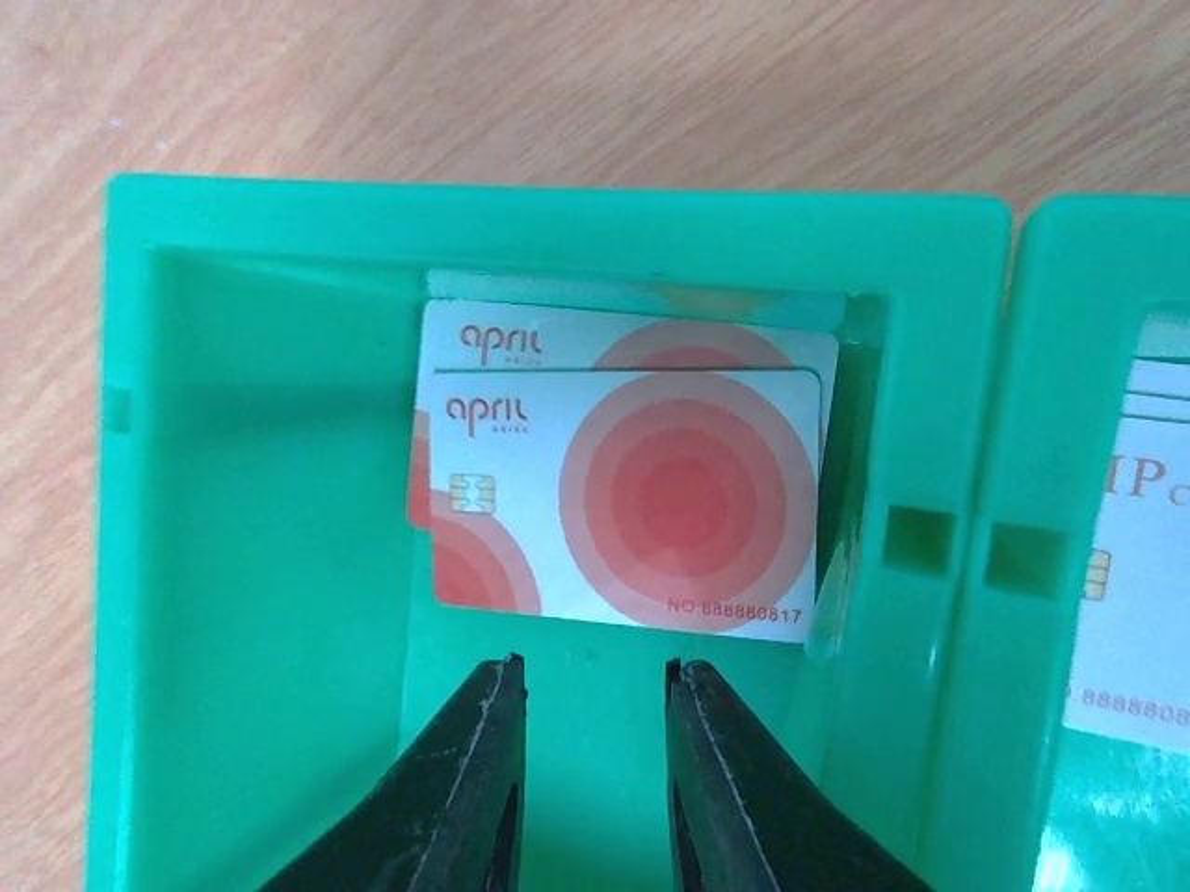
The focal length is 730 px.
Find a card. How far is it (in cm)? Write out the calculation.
Position in the image: (601, 497)
Endpoints: (432, 505), (815, 505)
Apparent size = 815 - 432 = 383 px
Real size ≈ 8.3 cm
Distance = focal length · real size / apparent size = 730 · 8.3 / 383 = 15.8 cm
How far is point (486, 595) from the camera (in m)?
0.16
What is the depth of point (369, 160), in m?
0.18
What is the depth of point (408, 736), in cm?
18.7
